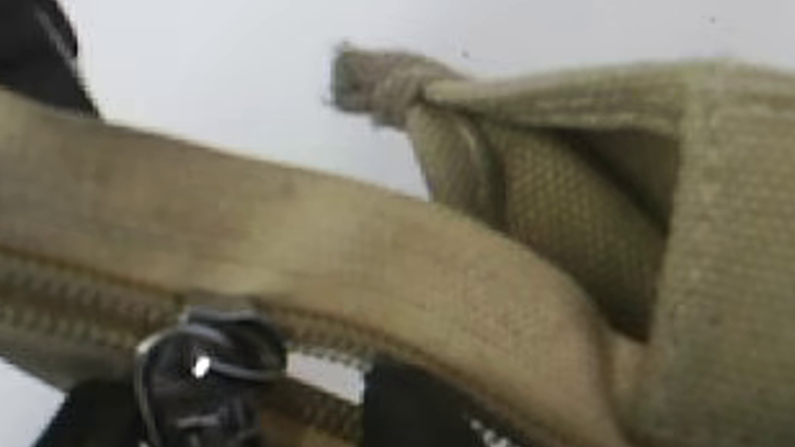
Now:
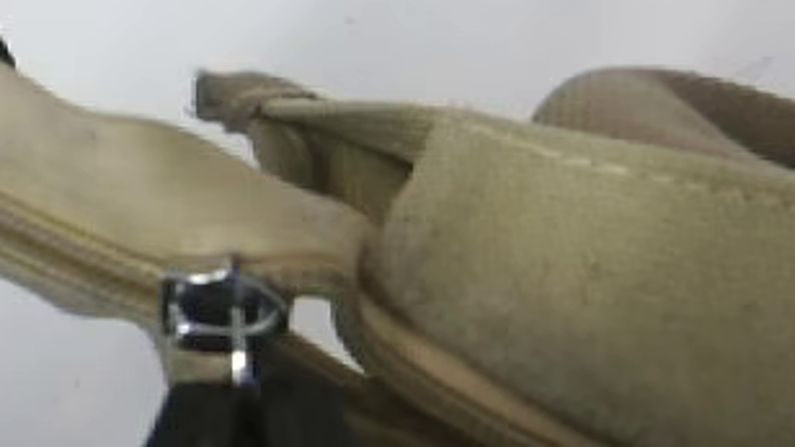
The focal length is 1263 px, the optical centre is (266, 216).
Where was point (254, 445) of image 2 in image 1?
on the gripper
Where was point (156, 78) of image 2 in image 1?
[248, 108]
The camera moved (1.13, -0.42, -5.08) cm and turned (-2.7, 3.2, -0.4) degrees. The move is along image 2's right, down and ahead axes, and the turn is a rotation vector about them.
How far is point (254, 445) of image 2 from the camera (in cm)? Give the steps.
In image 1: it moves with the camera, so can't triangulate
Depth ≈ 10.4 cm
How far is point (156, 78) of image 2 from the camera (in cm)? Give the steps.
In image 1: (248, 108)
Lens distortion: small
With the camera's turn undone = (248, 108) rotated by (2.7, -3.2, 0.4) degrees = (178, 47)
Shift in y = 47 − 78 = -31 px
Pixels from centre = 47 − 216 = -169 px
Depth = (focal length × move down − pixels from centre × move ahead) / shift = (1263 × (-0.42) − (-169) × (-5.08)) / (-31) = (-530.46 − 858.52) / (-31) = -1388.98 / (-31) = 44.8 cm
